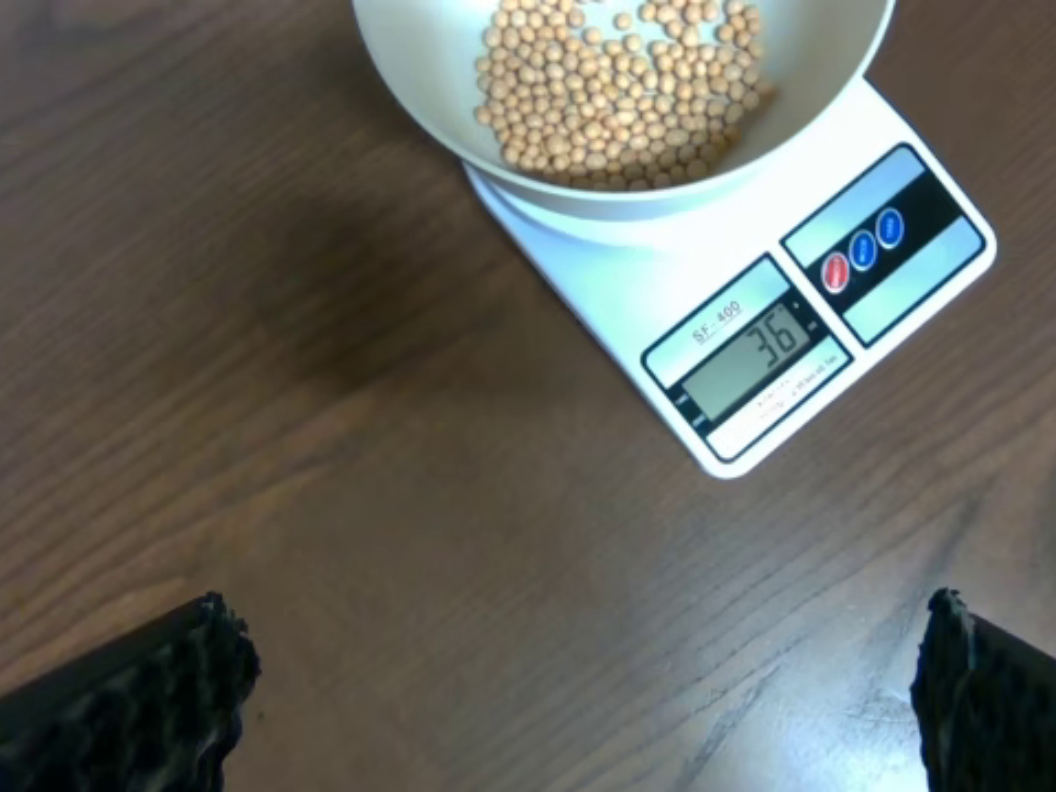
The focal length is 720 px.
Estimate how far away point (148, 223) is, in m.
0.322
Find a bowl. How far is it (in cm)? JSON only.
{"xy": [423, 34], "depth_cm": 25.5}
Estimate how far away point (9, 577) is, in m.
0.304
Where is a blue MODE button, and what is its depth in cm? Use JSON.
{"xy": [887, 221], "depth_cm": 28.9}
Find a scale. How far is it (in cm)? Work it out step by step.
Location: (746, 298)
Opposite edges: (592, 331), (878, 94)
Size in pixels = sqrt((878 - 592)^2 + (331 - 94)^2) = 371 px
Real size ≈ 15.3 cm
Distance from the camera = focal length * real size / size in pixels = 720 * 15.3 / 371 = 29.7 cm
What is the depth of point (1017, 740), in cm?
7.8
